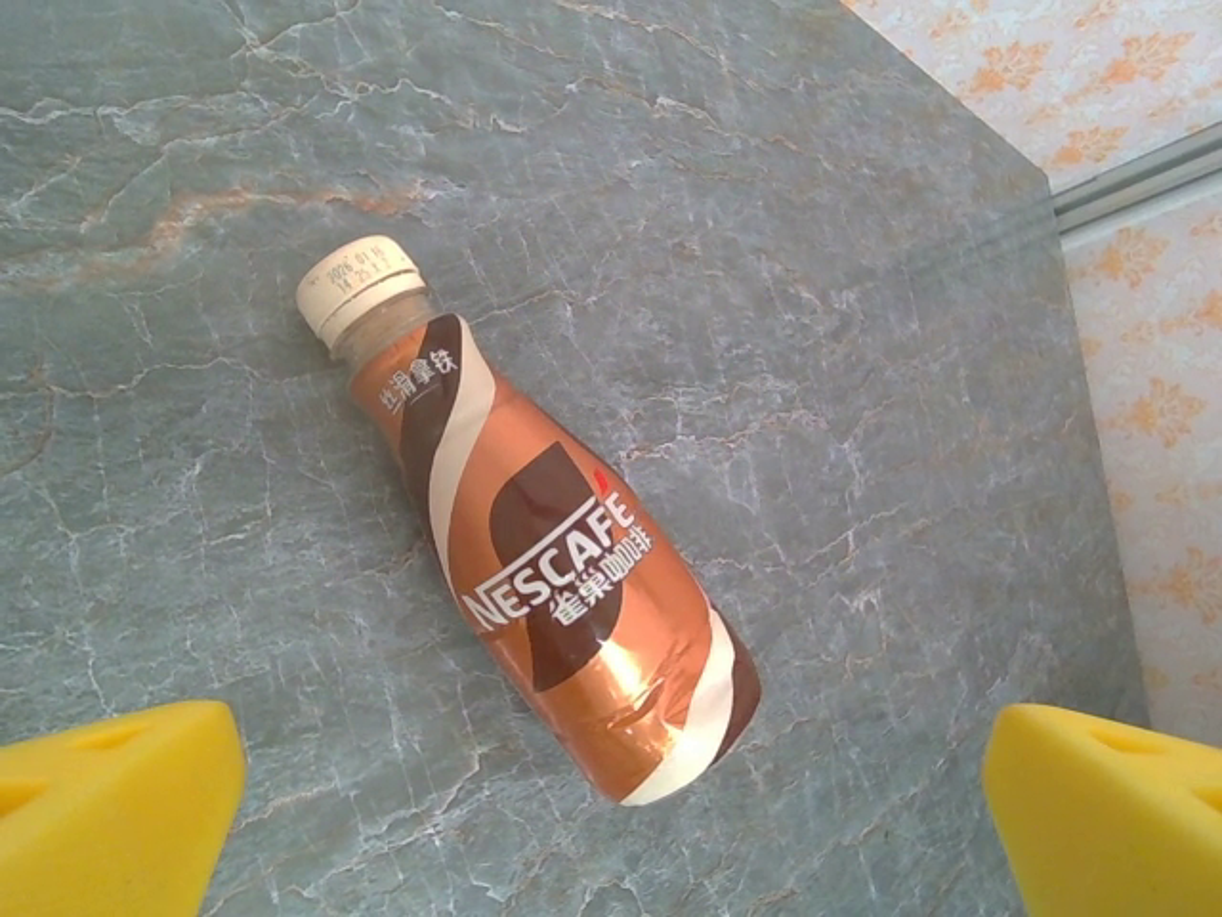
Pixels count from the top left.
Would a finger opening of 9 centimeters be wide enough for the brown Nescafe bottle? Return a boolean. true
Toward which side of the frame must the brown Nescafe bottle be moved to get to the cream cap at [367, 272]? Say left or right. left
Tell me whether the brown Nescafe bottle needs to go down or up in the image to reach the cream cap at [367, 272]. up
